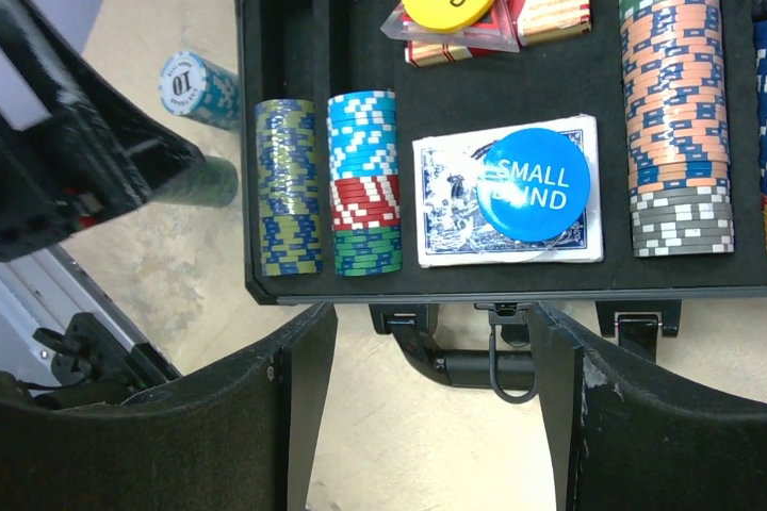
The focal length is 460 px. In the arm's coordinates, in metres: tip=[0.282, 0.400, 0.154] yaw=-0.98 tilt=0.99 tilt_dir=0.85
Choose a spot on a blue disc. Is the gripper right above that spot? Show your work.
Blue disc: pixel (533, 188)
Where the gripper would land: (496, 301)
Gap right in the image ≈ 0.022 m
Gap up in the image ≈ 0.050 m
Image right, in the arm's axes = (cos(yaw), sin(yaw)) = (cos(-0.98), sin(-0.98)) = (0.557, -0.830)
Image up, in the arm's axes = (-sin(yaw), cos(yaw)) = (0.830, 0.557)
Move = gap right × image right + gap up × image up = 0.022 × (0.557, -0.830) + 0.050 × (0.830, 0.557) = (0.054, 0.010) m
Target = tip + move = (0.282, 0.400) + (0.054, 0.010) = (0.336, 0.410) m
Length of the move = √(0.054² + 0.010²) = 0.055 m
Lined up (within 0.02 m)? 0.055 ≥ 0.02, so no
